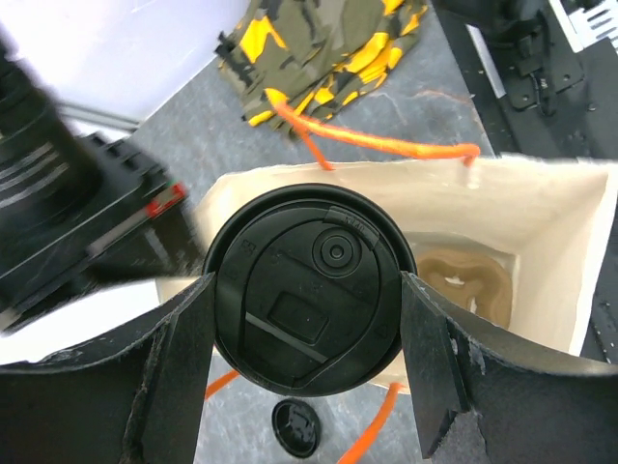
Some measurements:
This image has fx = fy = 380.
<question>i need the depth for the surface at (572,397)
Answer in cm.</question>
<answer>4.8 centimetres</answer>
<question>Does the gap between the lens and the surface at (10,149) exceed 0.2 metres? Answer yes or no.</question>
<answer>no</answer>
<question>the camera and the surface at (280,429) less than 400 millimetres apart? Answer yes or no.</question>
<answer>no</answer>
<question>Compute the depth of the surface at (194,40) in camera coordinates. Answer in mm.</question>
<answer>715 millimetres</answer>
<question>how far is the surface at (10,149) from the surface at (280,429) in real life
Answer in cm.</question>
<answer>58.2 centimetres</answer>
